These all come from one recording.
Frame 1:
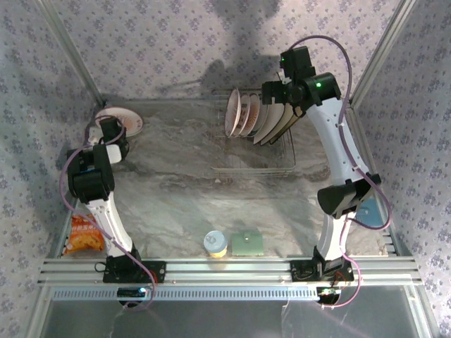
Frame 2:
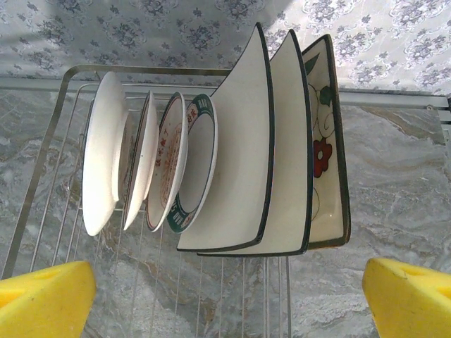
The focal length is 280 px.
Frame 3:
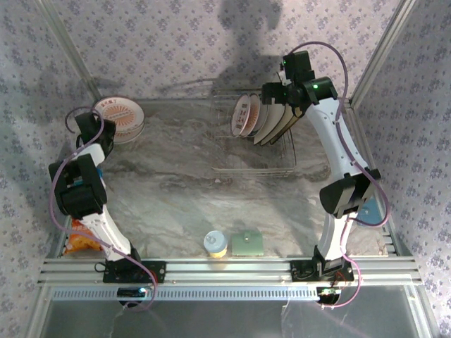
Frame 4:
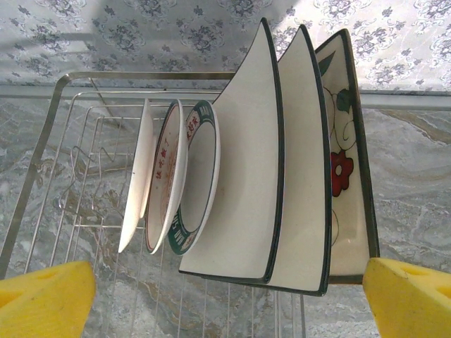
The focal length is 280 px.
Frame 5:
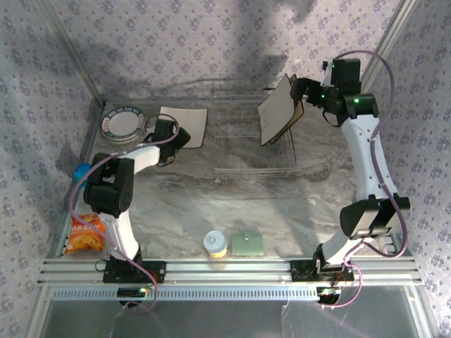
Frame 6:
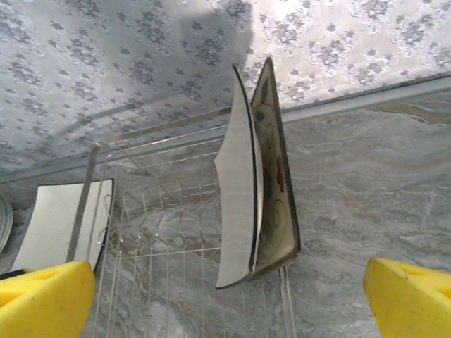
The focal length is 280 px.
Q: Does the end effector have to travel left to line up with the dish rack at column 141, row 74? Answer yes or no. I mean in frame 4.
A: yes
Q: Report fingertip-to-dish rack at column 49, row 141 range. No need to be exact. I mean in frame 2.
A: 14 in
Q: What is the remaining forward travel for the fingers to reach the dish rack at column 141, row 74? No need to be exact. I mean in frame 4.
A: 12 in
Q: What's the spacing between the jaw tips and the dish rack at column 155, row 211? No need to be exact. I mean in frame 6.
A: 18 in
